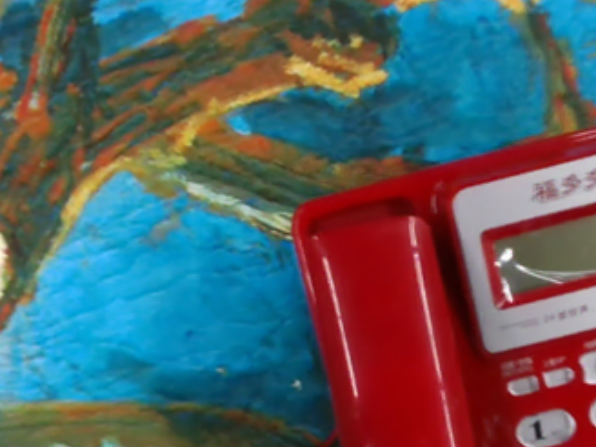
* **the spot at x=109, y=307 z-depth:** 15 in
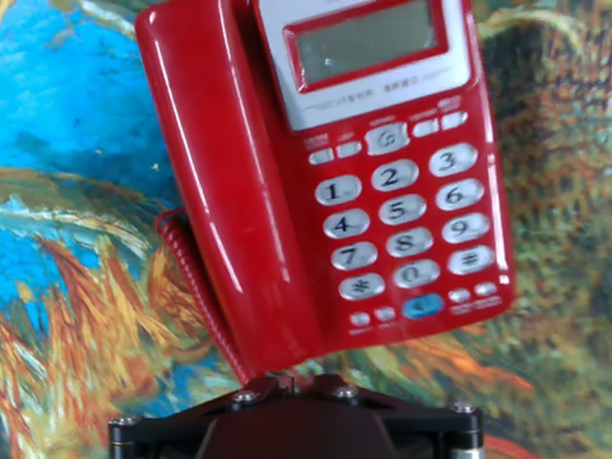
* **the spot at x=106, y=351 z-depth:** 14 in
